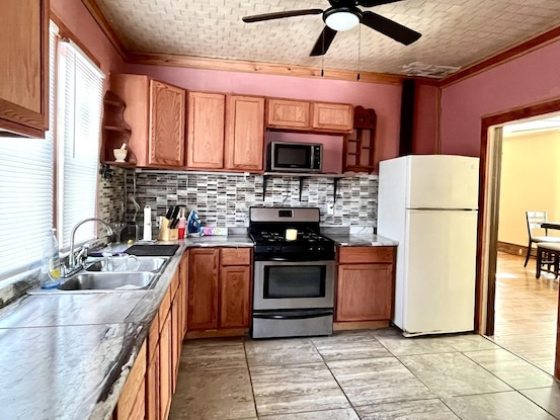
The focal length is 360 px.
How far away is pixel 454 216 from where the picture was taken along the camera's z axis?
3276 mm

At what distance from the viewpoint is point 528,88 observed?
2.90 meters

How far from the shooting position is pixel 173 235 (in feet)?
11.0

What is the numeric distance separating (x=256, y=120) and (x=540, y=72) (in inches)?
94.3

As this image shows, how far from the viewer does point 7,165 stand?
5.28 feet

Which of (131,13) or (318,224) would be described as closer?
(131,13)

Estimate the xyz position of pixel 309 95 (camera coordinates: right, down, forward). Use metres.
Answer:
(0.32, -1.23, 3.84)

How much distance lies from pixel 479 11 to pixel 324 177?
1995mm

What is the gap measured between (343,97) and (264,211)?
152 cm

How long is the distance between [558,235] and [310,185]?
560 cm

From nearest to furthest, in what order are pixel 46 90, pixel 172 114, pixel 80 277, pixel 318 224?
1. pixel 46 90
2. pixel 80 277
3. pixel 172 114
4. pixel 318 224

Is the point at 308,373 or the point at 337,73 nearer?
the point at 308,373

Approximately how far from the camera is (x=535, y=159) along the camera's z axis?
691cm

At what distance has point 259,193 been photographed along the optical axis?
3804 mm

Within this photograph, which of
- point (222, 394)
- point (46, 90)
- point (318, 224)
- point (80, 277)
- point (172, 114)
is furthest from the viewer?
point (318, 224)

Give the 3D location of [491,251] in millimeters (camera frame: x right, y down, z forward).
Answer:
(2038, 398, 3424)

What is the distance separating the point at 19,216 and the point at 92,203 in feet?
3.37

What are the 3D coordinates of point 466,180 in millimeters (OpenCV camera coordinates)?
(1723, -273, 3275)

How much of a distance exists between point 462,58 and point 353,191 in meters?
1.67

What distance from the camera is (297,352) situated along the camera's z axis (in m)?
3.00

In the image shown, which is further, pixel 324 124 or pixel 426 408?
pixel 324 124

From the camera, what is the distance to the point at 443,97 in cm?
402

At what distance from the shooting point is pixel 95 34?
2685 millimetres
